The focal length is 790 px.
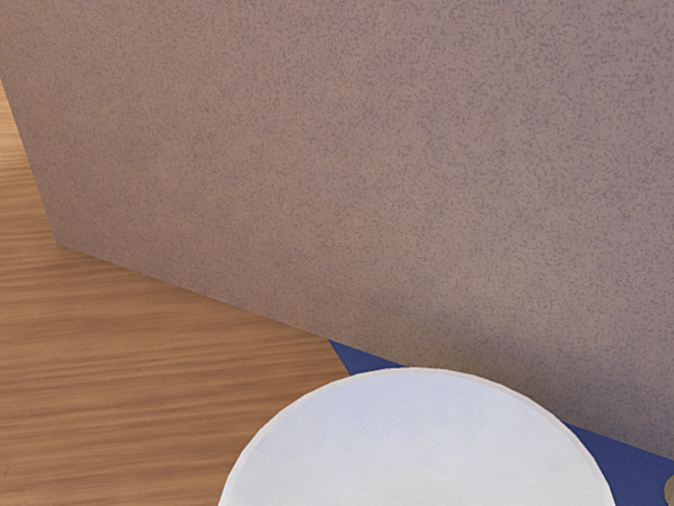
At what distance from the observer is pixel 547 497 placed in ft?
0.934

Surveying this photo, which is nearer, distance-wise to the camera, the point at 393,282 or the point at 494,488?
the point at 494,488

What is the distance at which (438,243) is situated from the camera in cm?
31.3

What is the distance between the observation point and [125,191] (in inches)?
15.81

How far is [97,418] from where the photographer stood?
0.354m

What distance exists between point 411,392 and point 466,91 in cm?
12.2

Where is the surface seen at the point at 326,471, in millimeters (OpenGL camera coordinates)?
(-4, -85, -306)

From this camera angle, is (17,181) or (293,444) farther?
(17,181)

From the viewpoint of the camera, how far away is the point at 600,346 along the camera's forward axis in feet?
0.983

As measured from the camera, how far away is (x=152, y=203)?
395mm

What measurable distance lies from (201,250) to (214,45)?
0.115 meters

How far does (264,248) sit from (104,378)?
9.7 cm

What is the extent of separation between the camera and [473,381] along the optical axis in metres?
0.309

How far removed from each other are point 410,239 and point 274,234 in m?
0.072

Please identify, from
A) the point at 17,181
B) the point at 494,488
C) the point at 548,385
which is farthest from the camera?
the point at 17,181

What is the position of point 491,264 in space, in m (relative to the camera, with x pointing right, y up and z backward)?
(0.060, -0.004, -0.305)

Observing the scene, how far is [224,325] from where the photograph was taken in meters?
0.398

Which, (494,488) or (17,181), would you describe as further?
(17,181)

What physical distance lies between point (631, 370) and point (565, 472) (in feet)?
0.159

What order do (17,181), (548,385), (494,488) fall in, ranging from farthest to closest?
(17,181)
(548,385)
(494,488)

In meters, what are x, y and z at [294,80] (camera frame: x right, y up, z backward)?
(-0.016, 0.067, -0.306)

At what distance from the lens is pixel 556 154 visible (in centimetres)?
26.4

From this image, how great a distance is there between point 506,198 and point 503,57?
53 millimetres
